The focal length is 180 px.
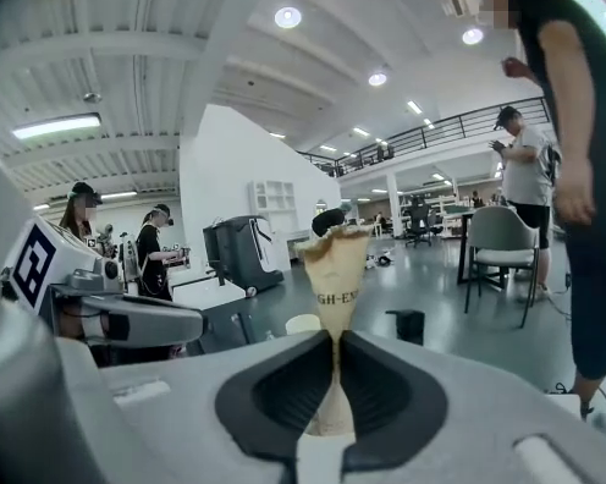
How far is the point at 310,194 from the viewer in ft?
15.65

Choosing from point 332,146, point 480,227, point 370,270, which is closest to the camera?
point 480,227

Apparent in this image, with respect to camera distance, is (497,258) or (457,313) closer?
(497,258)

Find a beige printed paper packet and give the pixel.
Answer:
[335, 273]

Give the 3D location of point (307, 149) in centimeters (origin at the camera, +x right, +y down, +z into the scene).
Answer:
(9.8, -461.2, 870.5)

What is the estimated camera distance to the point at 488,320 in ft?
2.68

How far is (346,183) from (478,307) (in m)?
6.90

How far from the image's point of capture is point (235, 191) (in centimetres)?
351.8

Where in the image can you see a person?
(594,170)

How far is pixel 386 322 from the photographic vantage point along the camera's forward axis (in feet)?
4.15

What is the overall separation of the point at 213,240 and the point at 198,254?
0.29 metres

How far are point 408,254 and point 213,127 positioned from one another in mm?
4616

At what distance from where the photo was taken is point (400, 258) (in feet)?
10.20

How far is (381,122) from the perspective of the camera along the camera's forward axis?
7.08 meters

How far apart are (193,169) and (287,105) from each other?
6.22 metres

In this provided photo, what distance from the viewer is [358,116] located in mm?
6384

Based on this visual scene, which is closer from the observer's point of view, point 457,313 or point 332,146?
point 457,313

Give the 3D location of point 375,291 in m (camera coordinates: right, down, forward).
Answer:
(0.798, 0.563, 1.911)

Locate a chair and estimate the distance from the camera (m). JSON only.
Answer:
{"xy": [502, 236], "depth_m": 0.689}

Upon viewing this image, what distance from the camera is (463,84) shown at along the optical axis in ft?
10.35
